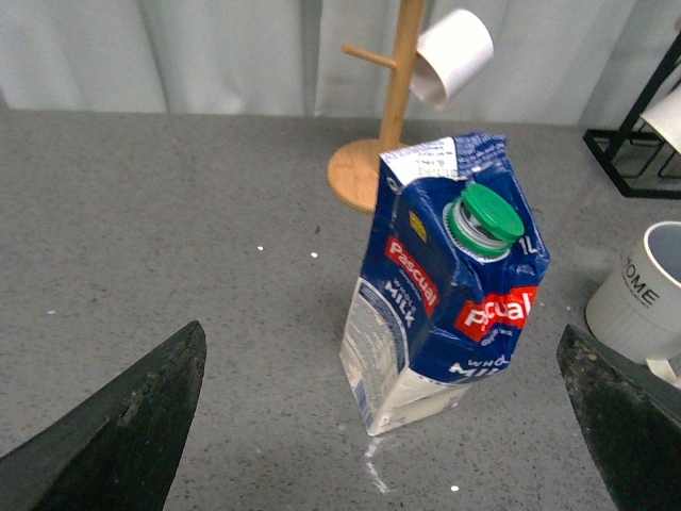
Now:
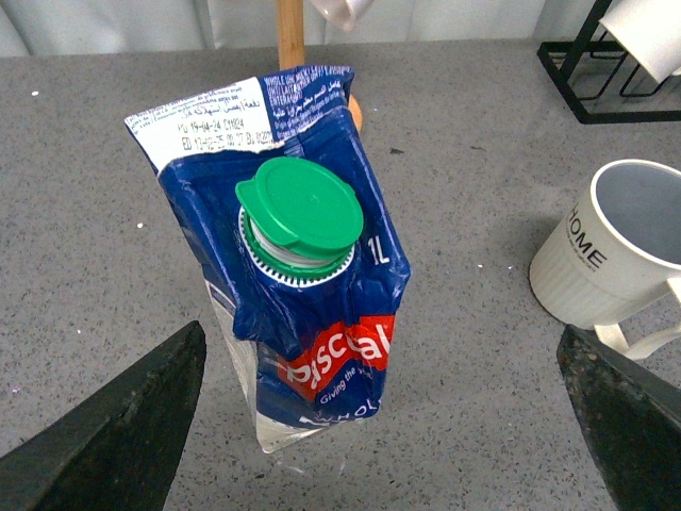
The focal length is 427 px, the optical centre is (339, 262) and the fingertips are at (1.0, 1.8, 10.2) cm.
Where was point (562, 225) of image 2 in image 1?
[617, 271]
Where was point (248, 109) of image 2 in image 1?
[447, 155]
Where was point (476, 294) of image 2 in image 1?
[540, 326]
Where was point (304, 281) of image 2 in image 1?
[485, 258]
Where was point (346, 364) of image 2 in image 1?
[493, 325]
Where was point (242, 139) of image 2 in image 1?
[443, 173]
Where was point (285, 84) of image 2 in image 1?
[465, 143]
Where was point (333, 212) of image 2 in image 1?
[508, 216]
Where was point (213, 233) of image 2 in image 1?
[439, 222]
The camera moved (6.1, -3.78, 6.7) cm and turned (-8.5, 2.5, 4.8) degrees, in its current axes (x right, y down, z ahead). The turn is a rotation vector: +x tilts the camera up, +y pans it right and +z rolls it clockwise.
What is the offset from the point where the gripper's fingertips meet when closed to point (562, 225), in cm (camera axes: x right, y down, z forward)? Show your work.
In image 1: (617, 271)
Lens distortion: small
Corrected for the turn = (617, 271) rotated by (8.5, -2.5, -4.8) degrees = (591, 186)
Shift in y = 186 - 225 = -39 px
Pixels from centre = 186 - 262 = -76 px
Depth = (focal length * move down - pixels from centre * move ahead) / shift = (427 * (-3.78) - (-76) * 6.7) / (-39) = (-1614.06 - (-509.2)) / (-39) = -1104.86 / (-39) = 28.3 cm
Right of the camera ~ 15.0 cm
Down from the camera ~ -2.5 cm
Offset = (right, down, depth) - fingertips = (15.0, -2.5, 28.3) - (1.0, 1.8, 10.2) = (14.0, -4.3, 18.1) cm
Is that point where the fingertips would close? no
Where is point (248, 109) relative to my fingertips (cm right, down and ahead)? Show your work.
In image 1: (447, 155)
Lens distortion: small
Corrected for the turn = (447, 155) rotated by (8.5, -2.5, -4.8) degrees = (420, 78)
Shift in x = 420 - 248 = 172 px
Pixels from centre = 420 - 339 = 81 px
Depth = (focal length * move right - pixels from centre * move ahead) / shift = (427 * 6.1 - 81 * 6.7) / 172 = (2604.7 - 542.7) / 172 = 2062 / 172 = 12.0 cm
Right of the camera = (x - centre x) * depth / focal length = (248 - 339) * 12.0 / 427 = -2.6 cm
Down from the camera = (y - centre y) * depth / focal length = (109 - 262) * 12.0 / 427 = -4.3 cm
Offset = (right, down, depth) - fingertips = (-2.6, -4.3, 12.0) - (1.0, 1.8, 10.2) = (-3.6, -6.1, 1.8) cm
Is that point where the fingertips would close? no
